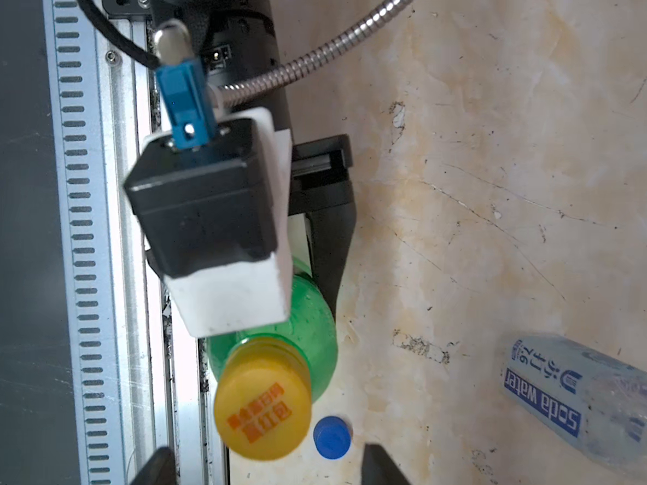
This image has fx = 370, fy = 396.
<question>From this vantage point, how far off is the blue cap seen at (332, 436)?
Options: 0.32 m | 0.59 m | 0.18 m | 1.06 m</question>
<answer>0.32 m</answer>
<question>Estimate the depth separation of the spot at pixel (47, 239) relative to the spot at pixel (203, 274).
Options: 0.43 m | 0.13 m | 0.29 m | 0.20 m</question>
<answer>0.20 m</answer>
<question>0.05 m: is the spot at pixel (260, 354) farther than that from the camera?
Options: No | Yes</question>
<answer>Yes</answer>
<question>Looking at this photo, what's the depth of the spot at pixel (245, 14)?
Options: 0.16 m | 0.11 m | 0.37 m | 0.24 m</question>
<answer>0.16 m</answer>
